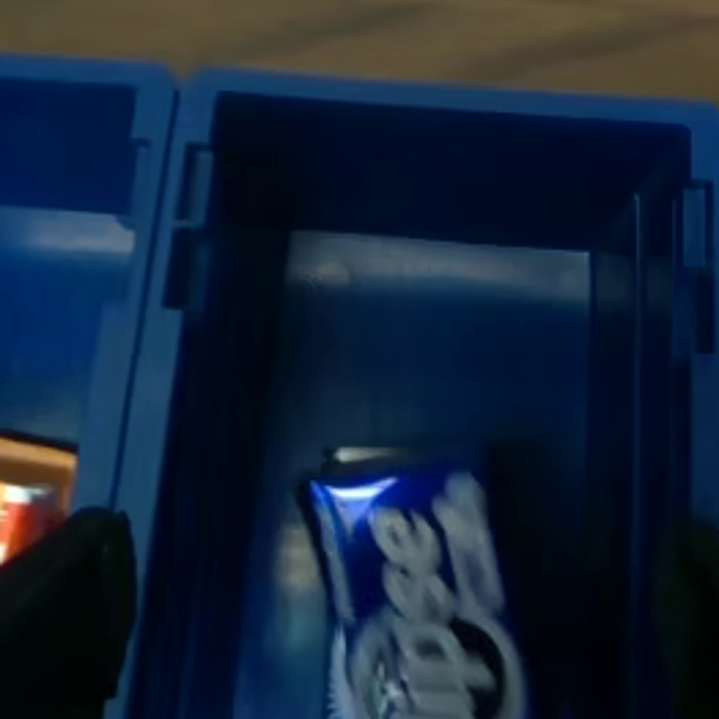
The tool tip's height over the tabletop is 13 centimetres.
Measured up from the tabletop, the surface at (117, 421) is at 9 centimetres.
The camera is 23 centimetres above the tabletop.
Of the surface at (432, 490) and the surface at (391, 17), the surface at (391, 17) is lower.
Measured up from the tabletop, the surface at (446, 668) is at 5 centimetres.
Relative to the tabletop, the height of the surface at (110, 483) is 9 centimetres.
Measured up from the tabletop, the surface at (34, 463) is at 4 centimetres.
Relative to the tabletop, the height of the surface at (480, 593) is 5 centimetres.
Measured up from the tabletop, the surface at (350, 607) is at 5 centimetres.
